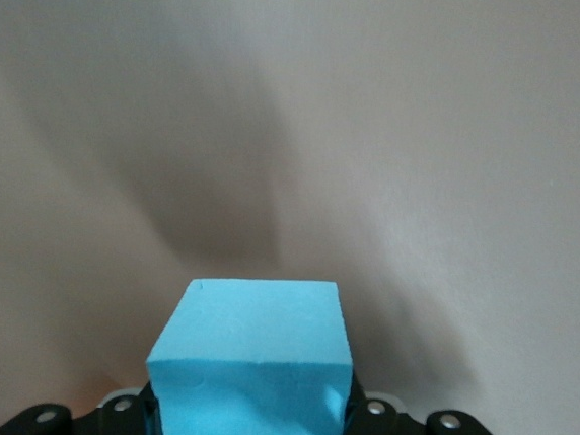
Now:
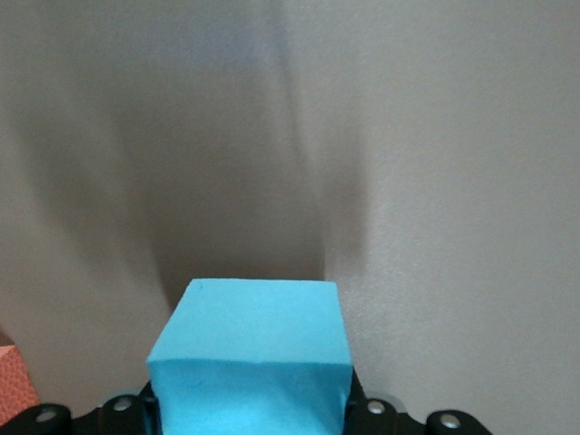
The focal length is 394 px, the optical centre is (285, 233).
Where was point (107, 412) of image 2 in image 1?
on the gripper
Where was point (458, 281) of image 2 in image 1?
[414, 293]
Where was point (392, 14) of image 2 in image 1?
[317, 150]
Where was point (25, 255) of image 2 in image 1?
[137, 348]
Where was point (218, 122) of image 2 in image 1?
[231, 241]
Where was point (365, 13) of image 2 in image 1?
[300, 155]
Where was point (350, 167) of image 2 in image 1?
[320, 244]
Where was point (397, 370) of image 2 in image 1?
[394, 359]
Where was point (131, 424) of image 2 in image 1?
on the gripper
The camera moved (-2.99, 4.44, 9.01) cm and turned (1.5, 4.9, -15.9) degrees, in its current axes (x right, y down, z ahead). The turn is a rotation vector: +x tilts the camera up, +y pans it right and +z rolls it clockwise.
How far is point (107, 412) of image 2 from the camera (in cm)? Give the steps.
Match in image 1: it moves with the camera, so can't triangulate
Estimated depth ≈ 11.1 cm
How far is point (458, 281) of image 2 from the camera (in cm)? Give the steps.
Match in image 1: (414, 293)
Lens distortion: small
With the camera's turn undone = (414, 293) rotated by (-1.5, -4.9, 15.9) degrees = (356, 330)
Disparity in x = 356 - 458 = -102 px
Pixels from centre = 356 - 285 = 71 px
Depth = (focal length × move right - pixels from centre × move ahead) / disparity = (394 × (-2.99) - 71 × 9.01) / (-102) = (-1178.06 - 639.71) / (-102) = -1817.77 / (-102) = 17.8 cm
